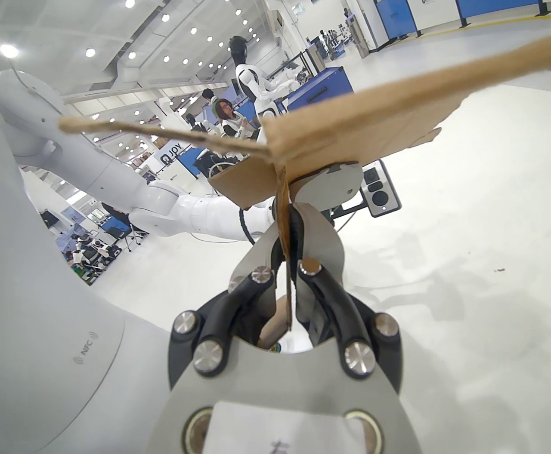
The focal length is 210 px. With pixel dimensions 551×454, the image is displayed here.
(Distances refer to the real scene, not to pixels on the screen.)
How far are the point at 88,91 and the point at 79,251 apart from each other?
12.733 feet

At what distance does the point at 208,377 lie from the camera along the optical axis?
0.182 feet

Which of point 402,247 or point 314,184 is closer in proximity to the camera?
point 314,184

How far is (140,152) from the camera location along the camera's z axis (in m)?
5.55

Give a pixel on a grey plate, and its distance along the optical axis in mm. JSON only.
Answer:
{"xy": [331, 185], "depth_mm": 159}

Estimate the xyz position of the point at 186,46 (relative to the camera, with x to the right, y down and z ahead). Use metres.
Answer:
(-2.813, -4.966, 5.650)

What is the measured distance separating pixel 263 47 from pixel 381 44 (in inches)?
128.99

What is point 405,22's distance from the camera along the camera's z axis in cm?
433.8

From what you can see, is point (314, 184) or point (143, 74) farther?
point (143, 74)

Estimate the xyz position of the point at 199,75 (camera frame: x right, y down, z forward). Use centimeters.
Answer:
(-258.4, -441.1, 614.4)

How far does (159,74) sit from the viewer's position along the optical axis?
5784mm

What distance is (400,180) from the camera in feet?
1.58

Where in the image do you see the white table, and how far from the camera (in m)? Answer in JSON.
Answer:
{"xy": [451, 267], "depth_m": 0.296}

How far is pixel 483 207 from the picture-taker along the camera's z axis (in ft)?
1.07

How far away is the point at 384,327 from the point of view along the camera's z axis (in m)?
0.07

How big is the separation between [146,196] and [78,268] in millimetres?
5940

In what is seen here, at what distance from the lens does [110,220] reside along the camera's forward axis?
4805mm

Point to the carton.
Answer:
[344,129]

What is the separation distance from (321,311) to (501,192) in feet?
1.43

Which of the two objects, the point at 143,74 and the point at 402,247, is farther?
the point at 143,74
